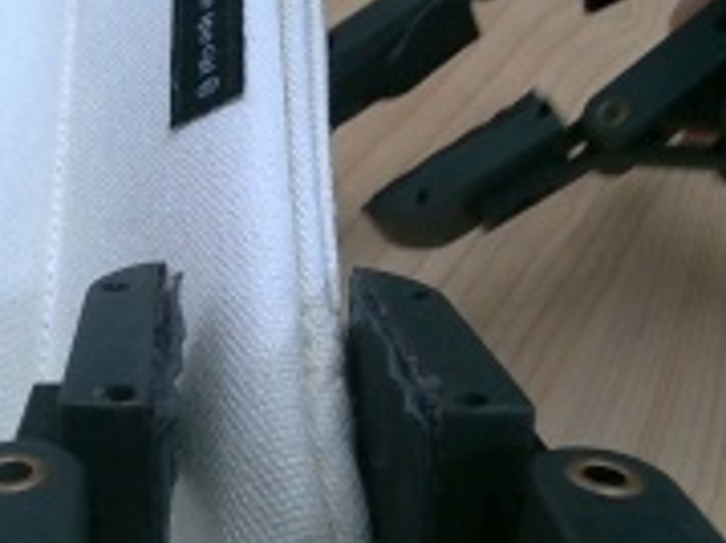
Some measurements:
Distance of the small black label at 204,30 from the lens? 17.5 centimetres
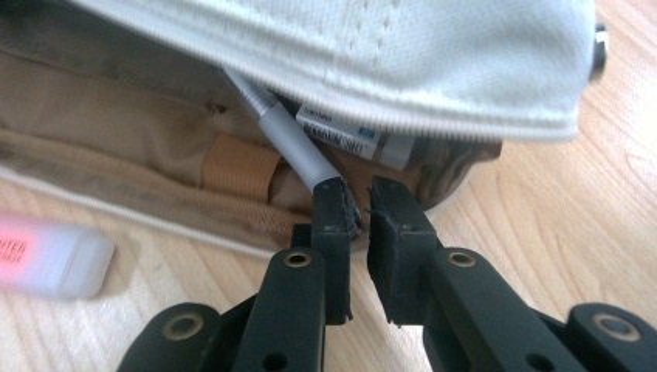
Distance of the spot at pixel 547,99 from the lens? 6.2 centimetres
